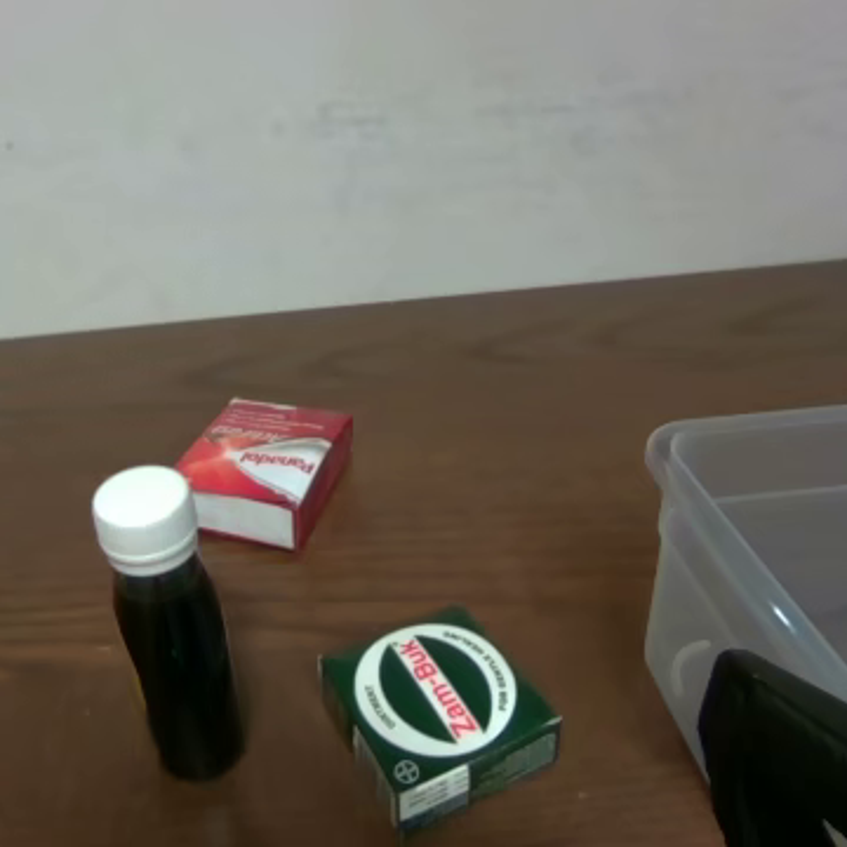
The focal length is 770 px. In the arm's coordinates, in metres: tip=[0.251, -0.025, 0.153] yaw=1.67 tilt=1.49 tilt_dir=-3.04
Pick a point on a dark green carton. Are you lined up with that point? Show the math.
Dark green carton: at (448, 725)
Going straight down, the gripper lands: below the picture
Offset right in the picture ≈ 0.037 m
Offset up in the picture ≈ 0.099 m
Picture right, in the arm's axes = (cos(yaw), sin(yaw)) = (cos(1.67), sin(1.67)) = (-0.099, 0.995)
Picture up, in the arm's axes = (-sin(yaw), cos(yaw)) = (-0.995, -0.099)
Move = offset right × picture right + offset up × picture up = 0.037 × (-0.099, 0.995) + 0.099 × (-0.995, -0.099) = (-0.102, 0.027) m
New position = tip + move = (0.251, -0.025) + (-0.102, 0.027) = (0.149, 0.002) m
Distance to move = √((-0.102)² + 0.027²) = 0.106 m
Lined up (within 0.02 m)? 0.106 ≥ 0.02, so no
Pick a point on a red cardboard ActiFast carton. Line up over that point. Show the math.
Red cardboard ActiFast carton: at (264, 459)
Going straight down, the gripper lands: below the picture
Offset right in the picture ≈ -0.033 m
Offset up in the picture ≈ 0.251 m
Picture right, in the arm's axes = (cos(yaw), sin(yaw)) = (cos(1.67), sin(1.67)) = (-0.099, 0.995)
Picture up, in the arm's axes = (-sin(yaw), cos(yaw)) = (-0.995, -0.099)
Move = offset right × picture right + offset up × picture up = -0.033 × (-0.099, 0.995) + 0.251 × (-0.995, -0.099) = (-0.246, -0.058) m
New position = tip + move = (0.251, -0.025) + (-0.246, -0.058) = (0.005, -0.083) m
Distance to move = √((-0.246)² + (-0.058)²) = 0.253 m
Lined up before the move (within 0.02 m)? 0.253 ≥ 0.02, so no
